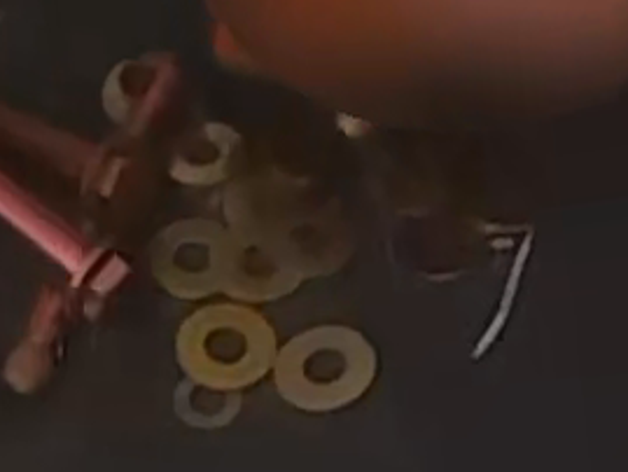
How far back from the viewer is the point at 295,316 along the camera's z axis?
370mm

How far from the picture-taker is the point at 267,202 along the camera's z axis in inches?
15.47

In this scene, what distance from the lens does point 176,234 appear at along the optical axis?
0.39m

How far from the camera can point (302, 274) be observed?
37.6 cm

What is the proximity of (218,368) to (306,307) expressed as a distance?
27 mm

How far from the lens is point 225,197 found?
39.3cm

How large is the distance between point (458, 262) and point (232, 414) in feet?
0.23

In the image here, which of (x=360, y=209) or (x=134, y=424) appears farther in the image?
(x=360, y=209)

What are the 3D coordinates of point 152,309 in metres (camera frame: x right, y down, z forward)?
(-0.040, 0.018, 0.375)

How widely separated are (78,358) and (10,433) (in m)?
0.03

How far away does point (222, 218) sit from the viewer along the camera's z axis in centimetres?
38.9

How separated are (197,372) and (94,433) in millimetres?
29

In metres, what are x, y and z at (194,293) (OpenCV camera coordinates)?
(-0.030, 0.014, 0.376)

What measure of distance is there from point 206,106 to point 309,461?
117 millimetres

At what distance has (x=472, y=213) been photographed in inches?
15.43

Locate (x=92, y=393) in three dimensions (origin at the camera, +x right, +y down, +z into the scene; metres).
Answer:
(-0.052, 0.037, 0.355)

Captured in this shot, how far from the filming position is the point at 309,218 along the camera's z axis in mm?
393

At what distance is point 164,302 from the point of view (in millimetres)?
376

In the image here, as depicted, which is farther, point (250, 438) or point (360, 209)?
point (360, 209)

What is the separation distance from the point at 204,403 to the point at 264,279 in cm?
3.7
